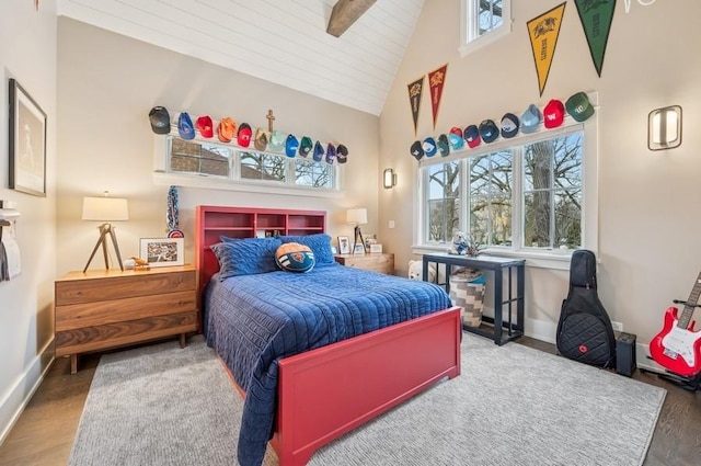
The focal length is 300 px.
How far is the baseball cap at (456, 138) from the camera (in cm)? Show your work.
Edges: (454, 127), (458, 150)
Actual span ≈ 29.6 cm
Apparent span = √((458 − 454)² + (150 − 127)²) = 23 px
Distance from the camera = focal length × actual span ÷ apparent span = 300 × 29.6 ÷ 23 = 386.1 cm
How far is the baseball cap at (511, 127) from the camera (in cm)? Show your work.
Edges: (510, 112), (510, 138)
Actual span ≈ 27.2 cm
Apparent span = 138 − 112 = 26 px
Distance from the camera = focal length × actual span ÷ apparent span = 300 × 27.2 ÷ 26 = 313.8 cm
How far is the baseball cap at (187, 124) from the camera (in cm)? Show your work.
Edges: (182, 111), (188, 139)
Actual span ≈ 30.7 cm
Apparent span = √((188 − 182)² + (139 − 111)²) = 29 px
Distance from the camera = focal length × actual span ÷ apparent span = 300 × 30.7 ÷ 29 = 317.6 cm
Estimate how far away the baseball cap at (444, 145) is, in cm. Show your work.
Edges: (441, 134), (445, 156)
Actual span ≈ 29.5 cm
Apparent span = √((445 − 441)² + (156 − 134)²) = 22 px
Distance from the camera = focal length × actual span ÷ apparent span = 300 × 29.5 ÷ 22 = 402.3 cm
